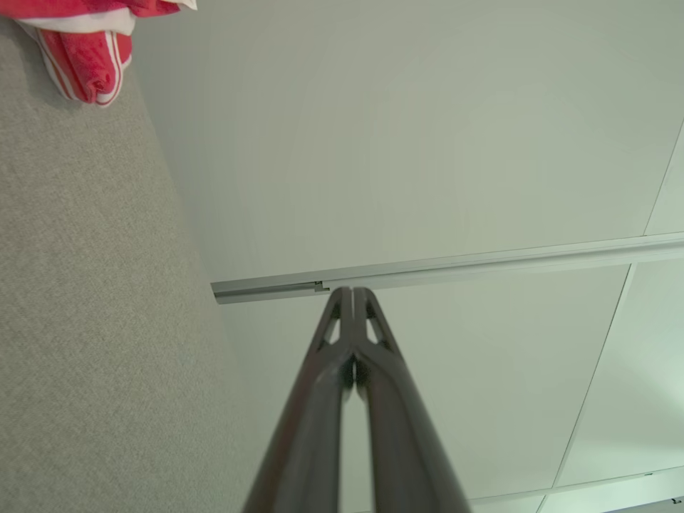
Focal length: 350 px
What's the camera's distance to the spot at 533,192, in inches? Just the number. 20.3
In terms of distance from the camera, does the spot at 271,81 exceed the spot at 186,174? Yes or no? no
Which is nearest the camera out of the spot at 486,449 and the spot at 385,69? spot at 385,69
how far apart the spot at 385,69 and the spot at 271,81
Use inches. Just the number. 5.8
